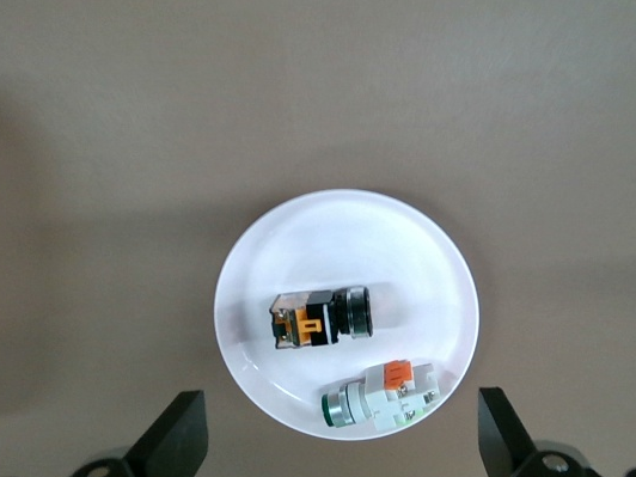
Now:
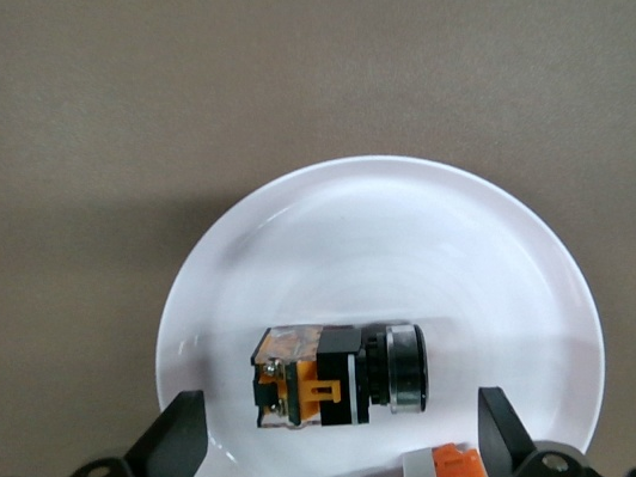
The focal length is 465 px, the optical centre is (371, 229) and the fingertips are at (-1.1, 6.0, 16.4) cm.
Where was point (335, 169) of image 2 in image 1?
[314, 198]
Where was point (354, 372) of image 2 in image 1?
[327, 314]
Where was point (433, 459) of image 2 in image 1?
[383, 369]
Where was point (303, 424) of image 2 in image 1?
[301, 346]
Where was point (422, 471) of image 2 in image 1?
[376, 376]
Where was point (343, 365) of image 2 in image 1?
[321, 310]
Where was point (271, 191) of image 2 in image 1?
[277, 213]
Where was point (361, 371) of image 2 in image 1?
[332, 313]
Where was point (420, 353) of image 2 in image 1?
[365, 303]
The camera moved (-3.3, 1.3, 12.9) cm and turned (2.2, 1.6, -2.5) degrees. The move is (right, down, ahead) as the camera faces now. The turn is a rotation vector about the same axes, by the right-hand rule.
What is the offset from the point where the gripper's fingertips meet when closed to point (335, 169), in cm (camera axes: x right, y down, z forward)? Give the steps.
In image 1: (314, 198)
Lens distortion: small
Without the rotation = (314, 198) rotated by (-2.2, -1.6, 2.5) degrees = (302, 213)
Parallax in y = 213 − 169 = 44 px
Pixels from centre = 213 − 229 = -16 px
Depth = (focal length × move down − pixels from centre × move ahead) / parallax = (465 × 1.3 − (-16) × 12.9) / 44 = (604.5 − (-206.4)) / 44 = 810.9 / 44 = 18.4 cm
Right of the camera = (x − centre x) × depth / focal length = (335 − 371) × 18.4 / 465 = -1.4 cm
Down from the camera = (y − centre y) × depth / focal length = (169 − 229) × 18.4 / 465 = -2.4 cm
Offset = (right, down, depth) − fingertips = (-1.4, -2.4, 18.4) − (-1.1, 6.0, 16.4) = (-0.3, -8.4, 2.0) cm
Between the fingers? no
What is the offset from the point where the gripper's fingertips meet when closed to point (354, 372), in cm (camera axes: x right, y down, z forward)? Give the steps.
In image 1: (327, 314)
Lens distortion: small
Without the rotation = (327, 314) rotated by (-2.2, -1.6, 2.5) degrees = (309, 331)
Parallax in x = 309 − 354 = -45 px
Pixels from centre = 309 − 371 = -62 px
Depth = (focal length × move right − pixels from centre × move ahead) / parallax = (465 × (-3.3) − (-62) × 12.9) / (-45) = (-1534.5 − (-799.8)) / (-45) = -734.7 / (-45) = 16.3 cm
Right of the camera = (x − centre x) × depth / focal length = (354 − 371) × 16.3 / 465 = -0.6 cm
Down from the camera = (y − centre y) × depth / focal length = (372 − 229) × 16.3 / 465 = 5.0 cm
Offset = (right, down, depth) − fingertips = (-0.6, 5.0, 16.3) − (-1.1, 6.0, 16.4) = (0.5, -1.0, -0.1) cm
Between the fingers? yes
